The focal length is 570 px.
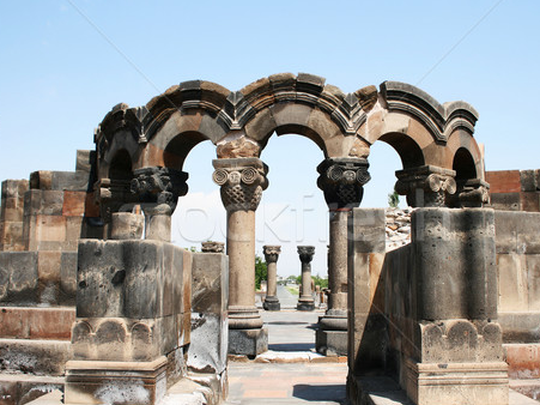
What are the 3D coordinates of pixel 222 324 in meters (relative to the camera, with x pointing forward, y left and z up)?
(5.09, 0.43, -1.08)

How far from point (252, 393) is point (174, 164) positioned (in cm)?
524

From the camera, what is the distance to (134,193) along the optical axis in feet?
34.1

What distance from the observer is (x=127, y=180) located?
432 inches

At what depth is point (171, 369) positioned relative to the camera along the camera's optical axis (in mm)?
4262

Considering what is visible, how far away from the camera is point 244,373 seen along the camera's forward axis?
7.19 meters

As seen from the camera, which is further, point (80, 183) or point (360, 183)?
point (80, 183)

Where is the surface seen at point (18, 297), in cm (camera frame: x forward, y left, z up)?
(556, 242, -92)

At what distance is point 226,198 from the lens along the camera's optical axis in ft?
29.6

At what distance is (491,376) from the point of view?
354 centimetres

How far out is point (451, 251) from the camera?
12.1 feet

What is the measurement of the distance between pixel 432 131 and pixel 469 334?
264 inches

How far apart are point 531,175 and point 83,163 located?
344 inches

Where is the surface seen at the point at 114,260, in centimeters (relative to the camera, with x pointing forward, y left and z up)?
(380, 103, -38)

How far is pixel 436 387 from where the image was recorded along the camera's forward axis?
11.5 feet

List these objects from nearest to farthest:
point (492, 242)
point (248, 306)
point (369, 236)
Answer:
point (492, 242) < point (369, 236) < point (248, 306)

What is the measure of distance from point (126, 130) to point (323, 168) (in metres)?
3.70

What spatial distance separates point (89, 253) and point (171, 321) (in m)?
0.84

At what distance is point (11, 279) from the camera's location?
18.4ft

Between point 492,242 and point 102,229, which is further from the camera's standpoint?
point 102,229

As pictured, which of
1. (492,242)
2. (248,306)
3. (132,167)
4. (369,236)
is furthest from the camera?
(132,167)

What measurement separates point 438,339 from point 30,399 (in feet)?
11.1

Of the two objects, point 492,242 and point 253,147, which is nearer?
point 492,242
